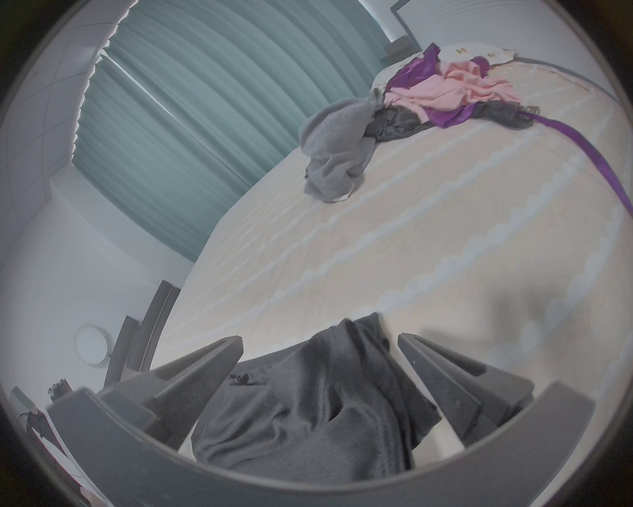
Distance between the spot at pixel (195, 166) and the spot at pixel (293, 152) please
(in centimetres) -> 105 centimetres
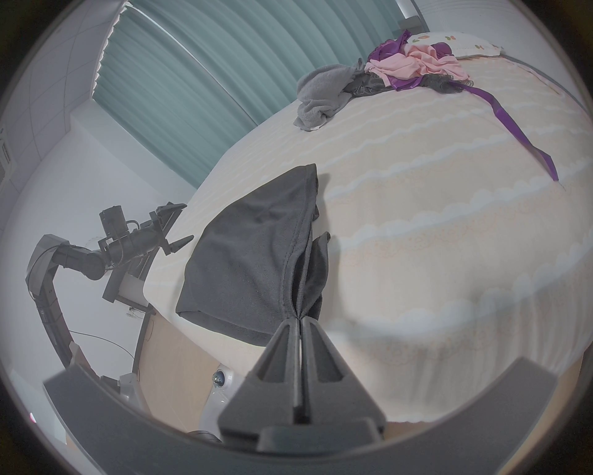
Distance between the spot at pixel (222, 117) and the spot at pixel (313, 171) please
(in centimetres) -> 188 centimetres
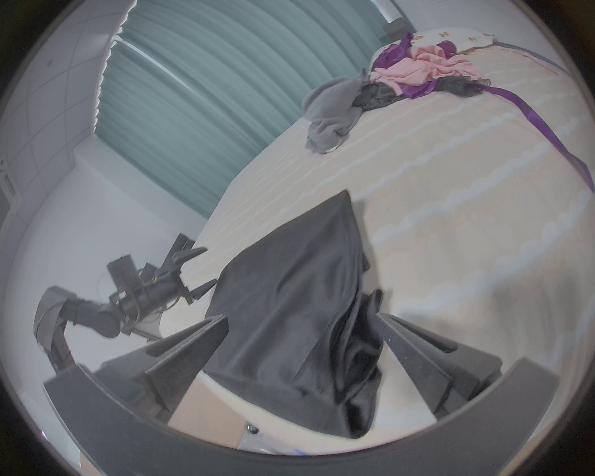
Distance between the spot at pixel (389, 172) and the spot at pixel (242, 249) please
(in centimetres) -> 33 centimetres
